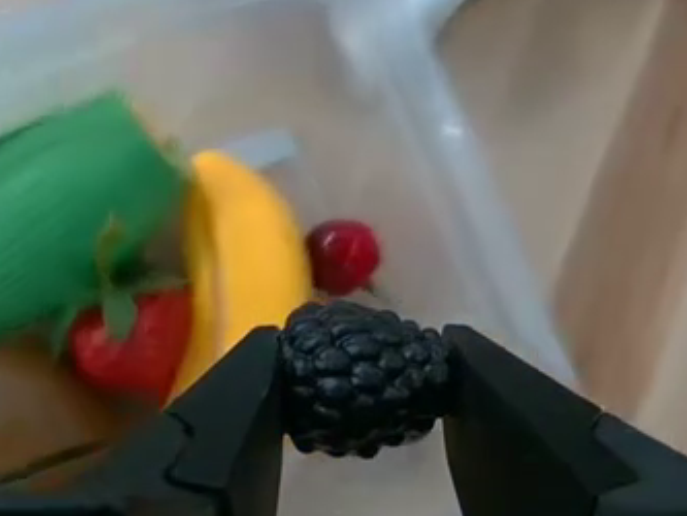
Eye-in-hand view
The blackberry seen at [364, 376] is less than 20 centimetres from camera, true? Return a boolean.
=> True
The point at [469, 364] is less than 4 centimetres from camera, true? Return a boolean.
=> False
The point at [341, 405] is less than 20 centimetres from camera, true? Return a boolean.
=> True
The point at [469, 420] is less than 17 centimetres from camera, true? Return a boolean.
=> True
